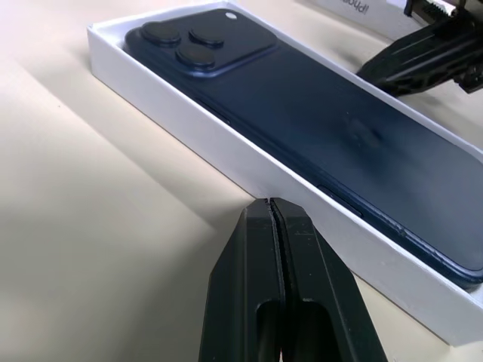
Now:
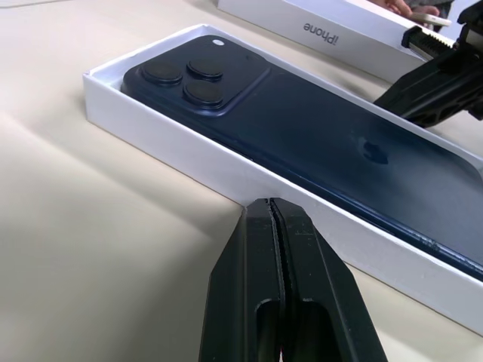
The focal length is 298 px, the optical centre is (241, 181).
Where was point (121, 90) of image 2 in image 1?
[123, 48]
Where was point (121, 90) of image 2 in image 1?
[122, 48]
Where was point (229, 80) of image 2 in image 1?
[228, 47]
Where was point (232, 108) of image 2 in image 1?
[228, 72]
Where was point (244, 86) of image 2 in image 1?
[244, 53]
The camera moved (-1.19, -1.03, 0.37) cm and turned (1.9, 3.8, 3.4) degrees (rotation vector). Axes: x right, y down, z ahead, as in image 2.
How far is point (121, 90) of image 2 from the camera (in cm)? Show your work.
Match in image 1: (123, 48)
Lens distortion: small
Without the rotation = (123, 48) rotated by (-1.9, -3.8, -3.4) degrees = (94, 64)
Parallax in x = 94 - 121 = -27 px
Pixels from centre = 94 - 241 = -147 px
Depth = (focal length · move right - pixels from centre · move ahead) / parallax = (298 · (-1.19) - (-147) · 0.37) / (-27) = (-354.62 - (-54.39)) / (-27) = -300.23 / (-27) = 11.1 cm
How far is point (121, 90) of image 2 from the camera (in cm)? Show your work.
Match in image 1: (122, 48)
Lens distortion: small
Without the rotation = (122, 48) rotated by (-1.9, -3.8, -3.4) degrees = (93, 64)
Parallax in x = 93 - 121 = -28 px
Pixels from centre = 93 - 241 = -148 px
Depth = (focal length · move right - pixels from centre · move ahead) / parallax = (298 · (-1.19) - (-148) · 0.37) / (-28) = (-354.62 - (-54.76)) / (-28) = -299.86 / (-28) = 10.7 cm
